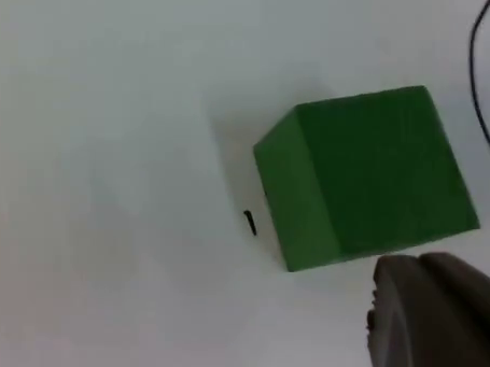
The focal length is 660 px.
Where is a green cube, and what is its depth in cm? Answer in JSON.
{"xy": [361, 173], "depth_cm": 21.0}
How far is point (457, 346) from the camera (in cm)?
8.6
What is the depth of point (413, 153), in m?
0.214
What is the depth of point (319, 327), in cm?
24.4
